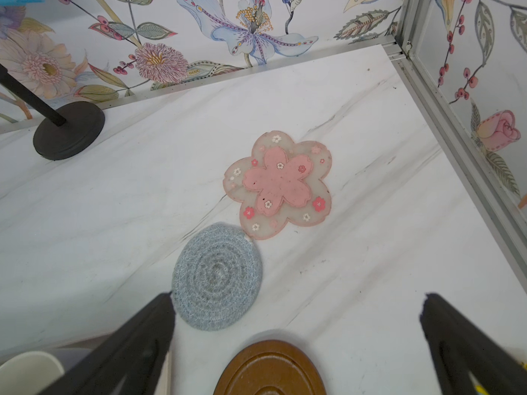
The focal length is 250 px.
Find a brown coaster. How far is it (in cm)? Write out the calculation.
Position in the image: (271, 375)
Edges: (223, 371), (317, 371)
Size in the image = 317 - 223 = 94 px
Real size ≈ 9.0 cm
Distance from the camera = focal length × real size / size in the image = 250 × 9.0 / 94 = 23.9 cm
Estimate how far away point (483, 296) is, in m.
0.255
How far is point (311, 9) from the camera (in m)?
0.441
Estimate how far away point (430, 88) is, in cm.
46.2
